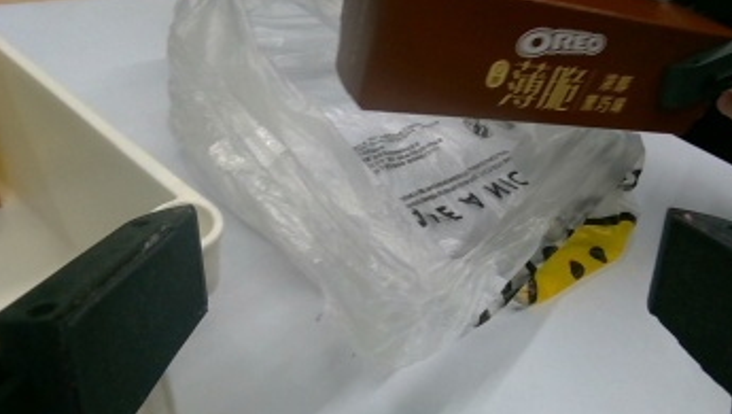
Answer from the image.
Operator: what is the distance from camera to the point at (465, 230) minus the distance to the point at (149, 270)
Robot: About 190 millimetres
Operator: If I'm looking through this camera, how far away is the point at (593, 22)?
Robot: About 179 millimetres
Operator: Depth of the point at (730, 332) from the viewer?
Robot: About 71 millimetres
Operator: Say the depth of the point at (105, 402).
Robot: About 64 millimetres
Operator: Tell me the distance between the camera and the point at (26, 136).
Robot: About 171 millimetres
Operator: Estimate the distance from the camera to the point at (202, 43).
Robot: About 190 millimetres
